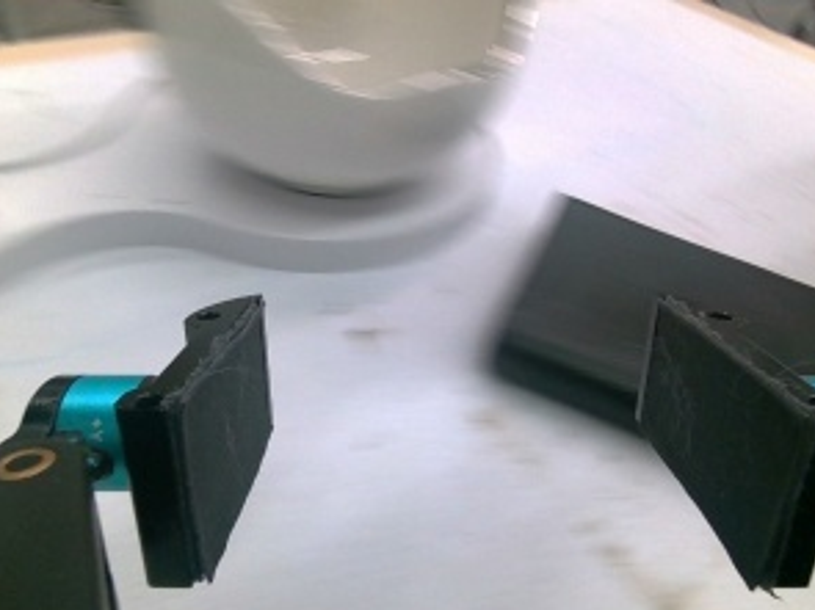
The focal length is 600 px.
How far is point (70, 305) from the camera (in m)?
0.198
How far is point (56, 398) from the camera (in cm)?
7.9
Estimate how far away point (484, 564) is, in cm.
15.6
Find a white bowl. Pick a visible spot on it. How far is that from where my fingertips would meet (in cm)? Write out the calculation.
Where the fingertips would meet: at (454, 370), depth ≈ 11.4 cm
White bowl: at (341, 89), depth ≈ 17.6 cm
Ahead = object depth − fingertip depth = 17.6 − 11.4 = 6.2 cm
Right of the fingertips ≈ -2.8 cm
Down from the fingertips ≈ -7.9 cm
Distance = √(ahead² + right² + down²) = √(6.2² + (-2.8)² + (-7.9)²) = 10.4 cm
